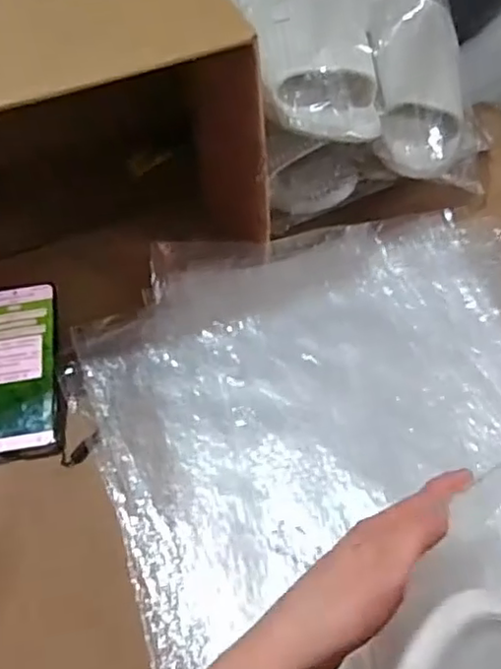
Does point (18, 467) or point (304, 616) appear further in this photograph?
point (18, 467)

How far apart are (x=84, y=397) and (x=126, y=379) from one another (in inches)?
1.48

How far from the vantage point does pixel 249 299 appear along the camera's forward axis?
60.2 cm

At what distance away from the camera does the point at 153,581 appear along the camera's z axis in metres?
0.455

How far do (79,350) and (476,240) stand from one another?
0.383 m

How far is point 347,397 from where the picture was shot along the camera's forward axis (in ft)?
1.779

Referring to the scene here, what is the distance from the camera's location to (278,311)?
0.595 meters

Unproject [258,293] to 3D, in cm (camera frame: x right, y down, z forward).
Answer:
(0.8, -3.8, 60.5)

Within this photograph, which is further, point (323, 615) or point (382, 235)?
point (382, 235)

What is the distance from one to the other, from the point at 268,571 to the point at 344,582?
0.153 metres

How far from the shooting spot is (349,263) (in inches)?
24.33

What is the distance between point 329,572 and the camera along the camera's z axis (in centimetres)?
31.9

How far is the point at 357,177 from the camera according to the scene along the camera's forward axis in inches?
25.48

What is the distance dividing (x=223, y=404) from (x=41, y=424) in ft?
0.511

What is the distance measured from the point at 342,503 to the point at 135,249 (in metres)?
0.325

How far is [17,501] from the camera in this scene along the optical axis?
1.686 feet

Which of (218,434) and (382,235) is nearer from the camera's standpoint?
(218,434)

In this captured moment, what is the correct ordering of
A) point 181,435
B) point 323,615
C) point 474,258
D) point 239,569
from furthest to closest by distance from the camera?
point 474,258
point 181,435
point 239,569
point 323,615

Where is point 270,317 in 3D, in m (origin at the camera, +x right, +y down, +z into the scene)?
(0.019, -0.014, 0.592)

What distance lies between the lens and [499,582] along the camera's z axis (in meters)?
0.433

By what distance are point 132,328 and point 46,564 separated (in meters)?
0.209

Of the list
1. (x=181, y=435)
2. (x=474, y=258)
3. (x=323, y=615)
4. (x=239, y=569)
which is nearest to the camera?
(x=323, y=615)

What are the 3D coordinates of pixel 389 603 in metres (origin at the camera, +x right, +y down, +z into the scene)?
(0.069, 0.135, 0.310)
